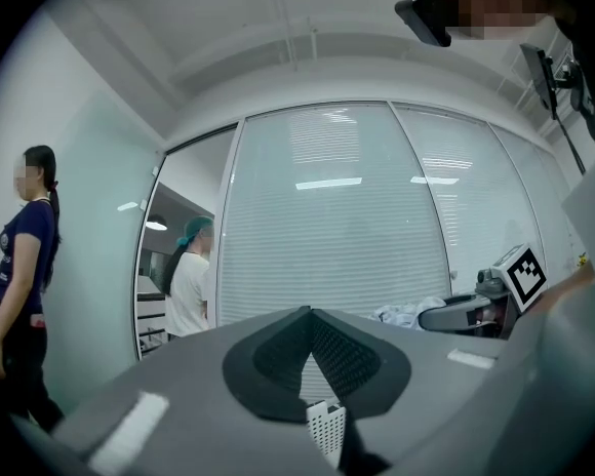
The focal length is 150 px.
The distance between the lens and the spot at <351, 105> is 86.5 cm.
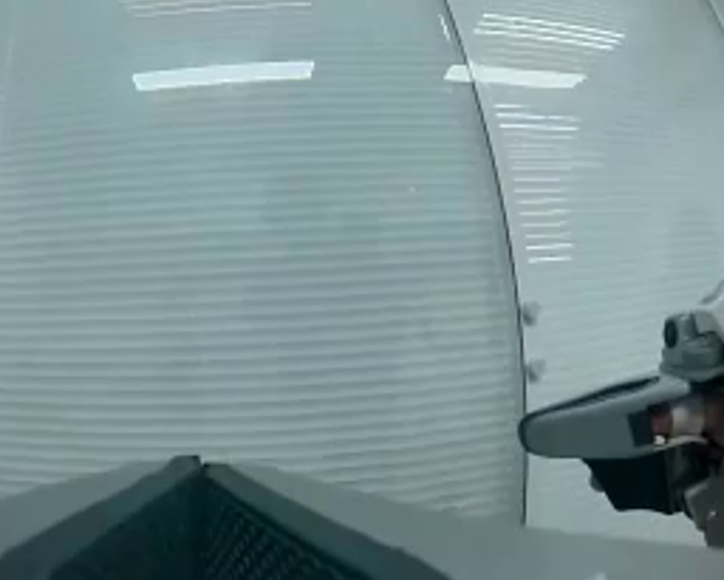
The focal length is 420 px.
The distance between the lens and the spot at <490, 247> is 81.9 cm.
